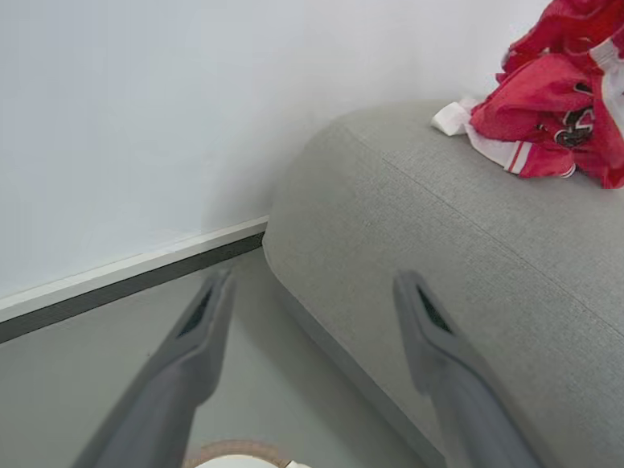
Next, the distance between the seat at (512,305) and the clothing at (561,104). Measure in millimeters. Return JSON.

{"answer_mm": 202}

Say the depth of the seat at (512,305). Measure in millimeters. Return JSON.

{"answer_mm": 344}

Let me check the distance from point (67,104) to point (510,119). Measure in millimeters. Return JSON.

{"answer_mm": 439}

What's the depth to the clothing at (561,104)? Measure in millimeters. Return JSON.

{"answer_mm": 382}

